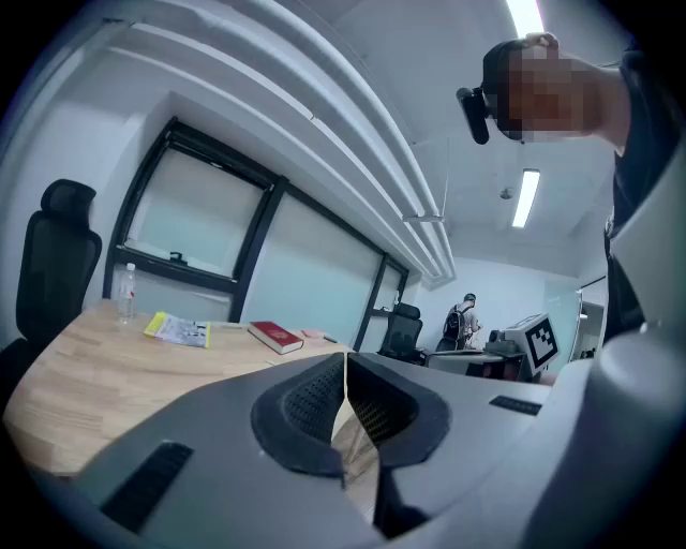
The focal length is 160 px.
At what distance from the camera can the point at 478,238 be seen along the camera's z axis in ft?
10.425

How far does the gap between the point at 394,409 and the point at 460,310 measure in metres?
3.136

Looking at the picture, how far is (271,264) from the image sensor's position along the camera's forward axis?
1.278 meters

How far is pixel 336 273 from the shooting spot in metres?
1.822

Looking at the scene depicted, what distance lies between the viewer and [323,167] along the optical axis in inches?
42.29

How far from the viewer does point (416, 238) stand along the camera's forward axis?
206.9 centimetres

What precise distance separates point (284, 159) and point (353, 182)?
62.7 cm

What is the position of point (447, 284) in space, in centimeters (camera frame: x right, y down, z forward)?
(239.6, 24.6, 338.1)

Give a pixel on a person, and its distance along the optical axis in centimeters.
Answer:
(464, 317), 234.6 centimeters

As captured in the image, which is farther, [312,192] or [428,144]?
[428,144]

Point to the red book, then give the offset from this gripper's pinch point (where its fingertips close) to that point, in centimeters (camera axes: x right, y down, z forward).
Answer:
(276, 337), offset (-35.8, 27.2, 65.7)

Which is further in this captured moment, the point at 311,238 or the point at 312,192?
the point at 311,238

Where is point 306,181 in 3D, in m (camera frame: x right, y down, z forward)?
(-0.295, -0.717, 1.139)

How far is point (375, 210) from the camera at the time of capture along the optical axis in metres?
1.633

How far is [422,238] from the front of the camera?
2.028 metres

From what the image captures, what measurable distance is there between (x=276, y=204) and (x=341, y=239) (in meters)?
0.836

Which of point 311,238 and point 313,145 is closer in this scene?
point 313,145

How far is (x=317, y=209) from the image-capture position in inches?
57.33

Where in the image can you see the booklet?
(178, 329)

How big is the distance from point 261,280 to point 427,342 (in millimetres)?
3626
